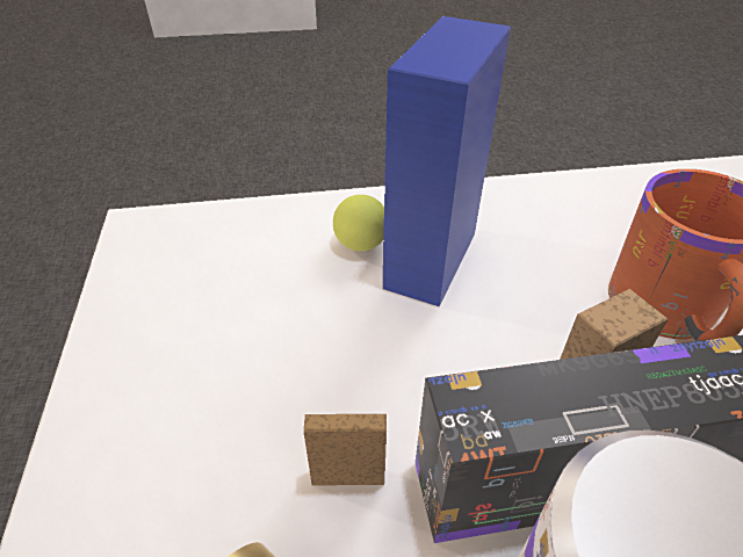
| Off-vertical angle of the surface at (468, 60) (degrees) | 90 |
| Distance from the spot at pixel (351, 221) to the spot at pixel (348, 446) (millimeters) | 167 |
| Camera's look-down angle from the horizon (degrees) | 44 |
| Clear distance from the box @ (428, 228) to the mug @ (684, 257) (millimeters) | 95 |
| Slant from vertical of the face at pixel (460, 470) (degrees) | 1 |
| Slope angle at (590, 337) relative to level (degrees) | 90 |
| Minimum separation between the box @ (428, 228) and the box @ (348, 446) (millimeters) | 116 |
